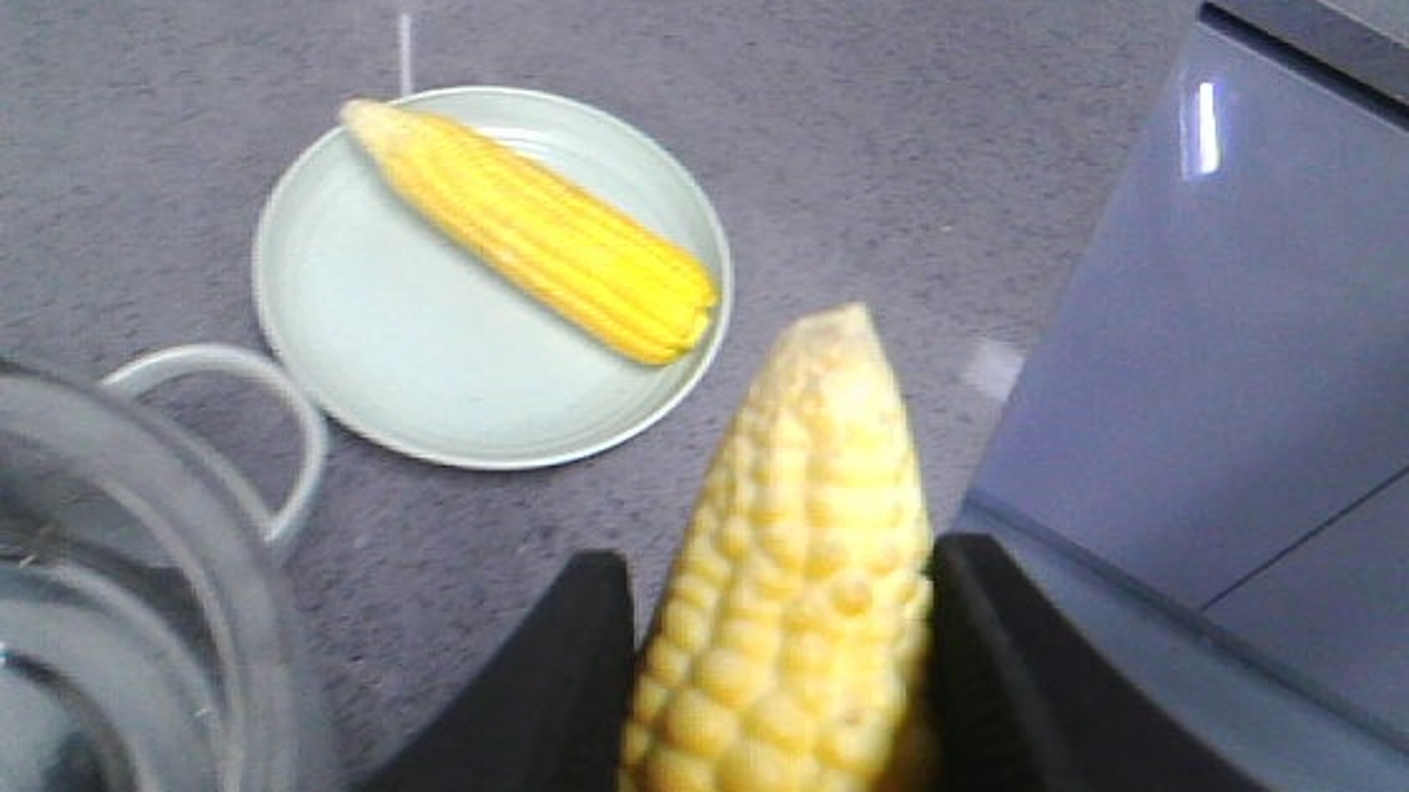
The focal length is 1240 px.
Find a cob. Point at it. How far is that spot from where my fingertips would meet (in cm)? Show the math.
Where the fingertips would meet: pixel (786, 620), depth ~ 12.0 cm
Cob: pixel (607, 272), depth ~ 50.6 cm
Ahead = object depth - fingertip depth = 50.6 - 12.0 = 38.6 cm
Right of the fingertips ~ -7.2 cm
Down from the fingertips ~ -4.5 cm
Distance = sqrt(ahead**2 + right**2 + down**2) = sqrt(38.6**2 + (-7.2)**2 + (-4.5)**2) = 39.5 cm
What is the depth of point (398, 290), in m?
0.522
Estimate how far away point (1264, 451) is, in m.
1.161
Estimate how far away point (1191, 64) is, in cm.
90.4
